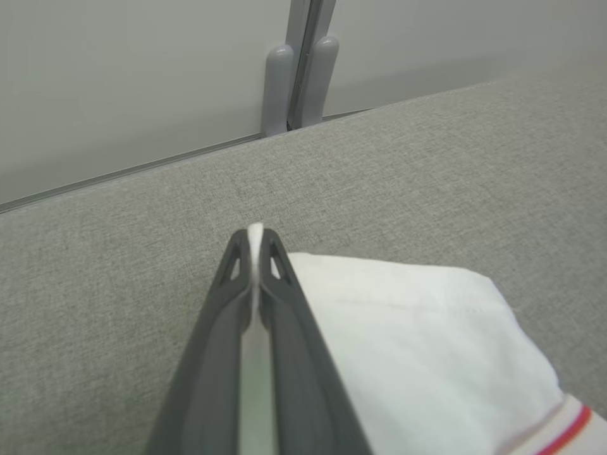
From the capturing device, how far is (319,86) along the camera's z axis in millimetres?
458

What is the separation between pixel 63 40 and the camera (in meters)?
0.273

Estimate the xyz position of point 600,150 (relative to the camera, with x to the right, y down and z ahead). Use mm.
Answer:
(187, -49, 210)

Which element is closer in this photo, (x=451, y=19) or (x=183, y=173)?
(x=183, y=173)

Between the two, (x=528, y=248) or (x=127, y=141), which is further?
(x=127, y=141)

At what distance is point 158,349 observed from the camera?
0.115 metres

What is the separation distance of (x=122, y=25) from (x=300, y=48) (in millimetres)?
213

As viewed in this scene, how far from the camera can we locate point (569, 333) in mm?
142

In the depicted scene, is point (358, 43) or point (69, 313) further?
point (358, 43)

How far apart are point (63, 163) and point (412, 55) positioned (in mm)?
543

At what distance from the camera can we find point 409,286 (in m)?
0.138

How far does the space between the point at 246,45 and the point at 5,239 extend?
335 millimetres

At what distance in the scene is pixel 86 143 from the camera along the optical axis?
387 mm

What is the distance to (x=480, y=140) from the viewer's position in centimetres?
20.2

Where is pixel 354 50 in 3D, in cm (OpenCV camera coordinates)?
(7.1, -24.9, 43.9)

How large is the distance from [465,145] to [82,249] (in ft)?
0.715

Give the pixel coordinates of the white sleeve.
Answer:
(416, 340)

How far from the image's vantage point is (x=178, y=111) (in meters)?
0.407
